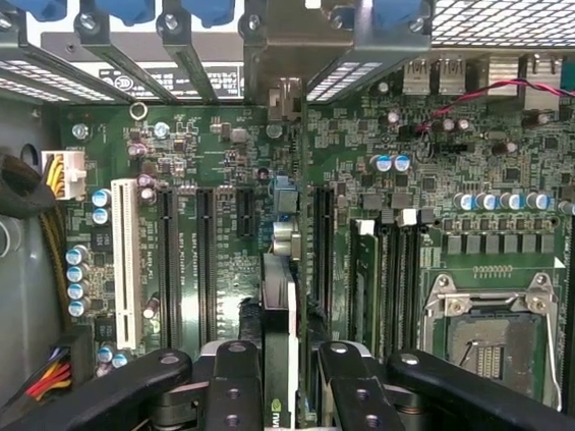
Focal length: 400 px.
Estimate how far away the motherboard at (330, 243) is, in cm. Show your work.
True size ≈ 27.2 cm
Edges: (68, 234), (569, 253)
Size in the image = √((569 − 68)² + (253 − 234)²) = 501 px
Depth = focal length × true size / size in the image = 400 × 27.2 / 501 = 21.7 cm
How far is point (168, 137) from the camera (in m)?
0.207
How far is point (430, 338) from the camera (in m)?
0.219
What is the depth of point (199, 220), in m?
0.210
